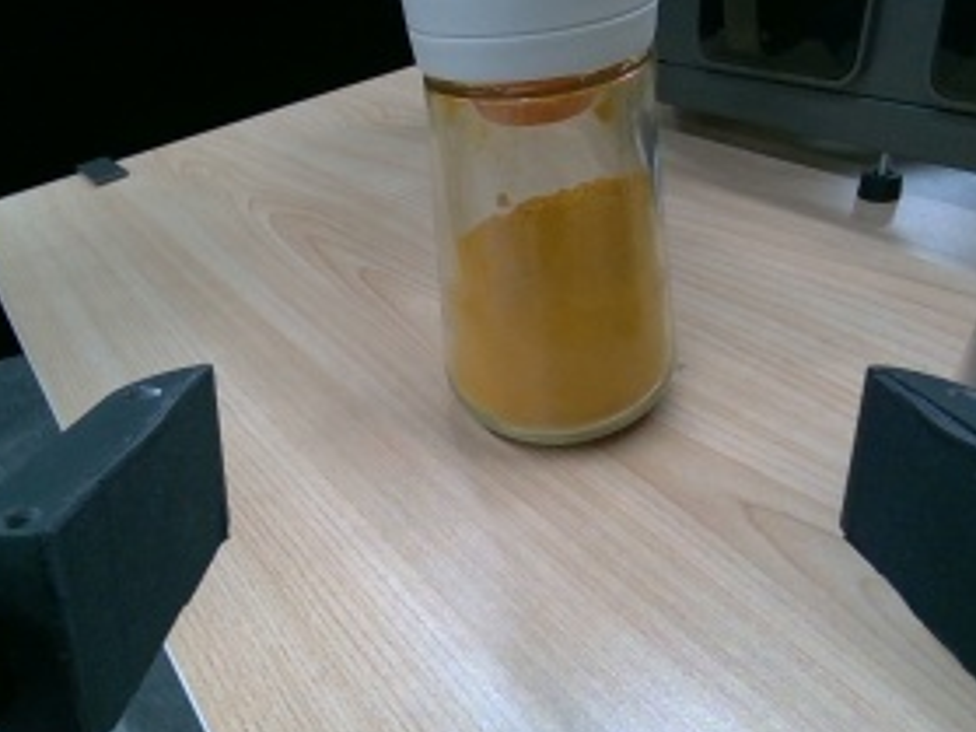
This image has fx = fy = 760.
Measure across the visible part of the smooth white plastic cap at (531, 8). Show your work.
True size ~ 5.3 cm
Edge pixels: (404, 8), (655, 8)
Size in pixels = 655 - 404 = 251 px
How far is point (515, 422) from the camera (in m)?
0.206
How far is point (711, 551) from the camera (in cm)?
17.1
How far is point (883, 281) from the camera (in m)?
0.250
